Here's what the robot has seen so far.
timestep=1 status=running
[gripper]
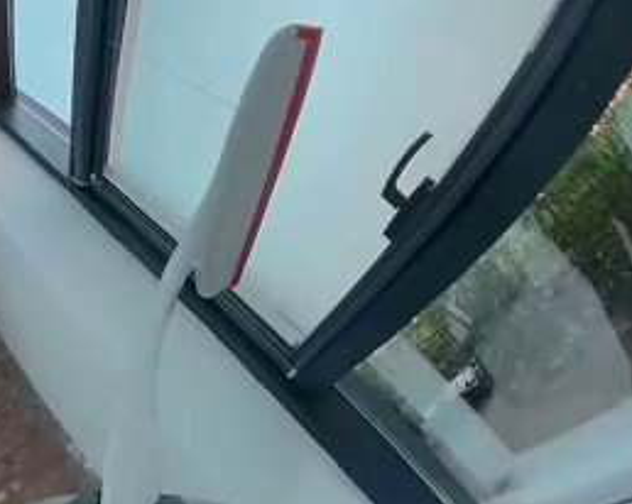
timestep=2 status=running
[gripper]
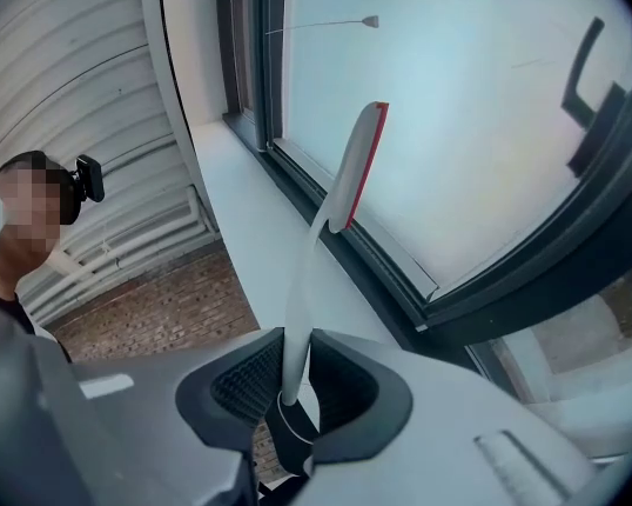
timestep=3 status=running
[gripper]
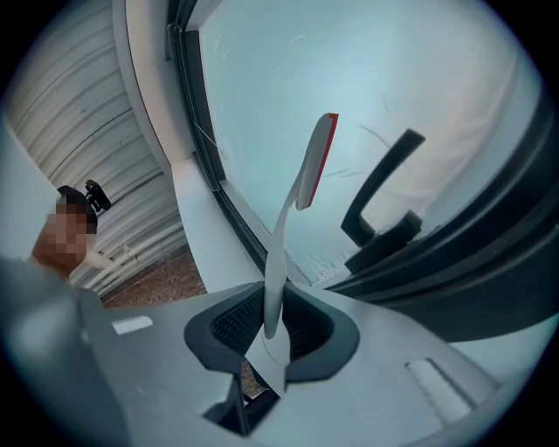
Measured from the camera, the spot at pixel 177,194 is 782 millimetres away.
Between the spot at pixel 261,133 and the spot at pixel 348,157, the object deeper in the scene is the spot at pixel 261,133.
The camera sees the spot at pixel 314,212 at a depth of 236 millimetres.
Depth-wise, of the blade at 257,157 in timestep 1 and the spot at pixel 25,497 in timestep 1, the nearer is the blade at 257,157 in timestep 1.
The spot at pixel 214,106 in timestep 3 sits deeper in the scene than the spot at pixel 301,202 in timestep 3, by 253 millimetres.
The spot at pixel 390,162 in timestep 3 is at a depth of 81 millimetres.
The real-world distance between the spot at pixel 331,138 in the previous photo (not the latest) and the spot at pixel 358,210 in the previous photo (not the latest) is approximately 211 millimetres.
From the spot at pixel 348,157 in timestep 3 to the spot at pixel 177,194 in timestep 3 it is 1025 millimetres.
